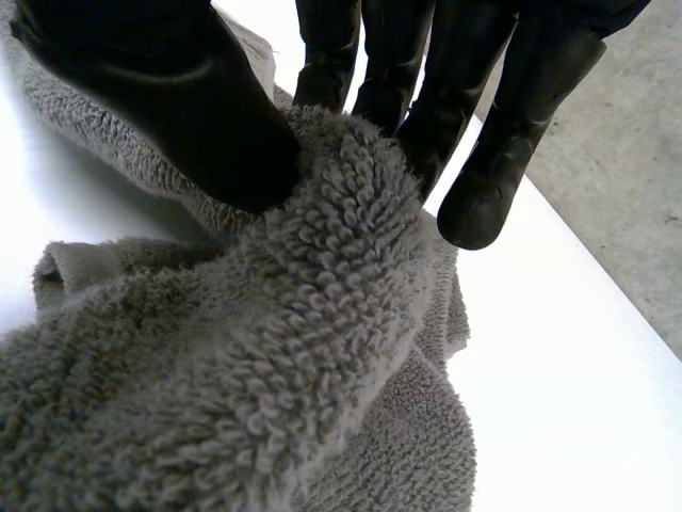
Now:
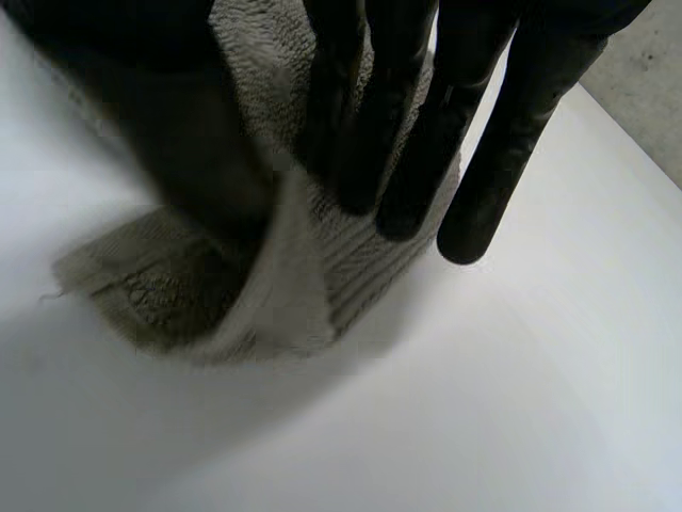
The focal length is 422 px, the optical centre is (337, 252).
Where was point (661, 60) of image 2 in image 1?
[564, 127]
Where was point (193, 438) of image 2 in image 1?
out of view
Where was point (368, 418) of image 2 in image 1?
out of view
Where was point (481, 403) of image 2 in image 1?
out of view
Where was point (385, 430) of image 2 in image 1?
out of view
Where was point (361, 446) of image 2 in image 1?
out of view
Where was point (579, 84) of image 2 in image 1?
hidden
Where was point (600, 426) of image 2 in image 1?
out of view
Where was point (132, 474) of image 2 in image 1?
out of view
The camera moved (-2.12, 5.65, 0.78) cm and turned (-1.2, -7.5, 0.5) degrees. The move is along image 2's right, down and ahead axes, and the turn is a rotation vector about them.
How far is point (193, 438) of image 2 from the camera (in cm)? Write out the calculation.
In image 1: out of view, so can't triangulate
Estimated depth ≈ 12.1 cm
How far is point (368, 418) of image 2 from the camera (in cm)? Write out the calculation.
In image 1: out of view, so can't triangulate
Estimated depth ≈ 14.5 cm
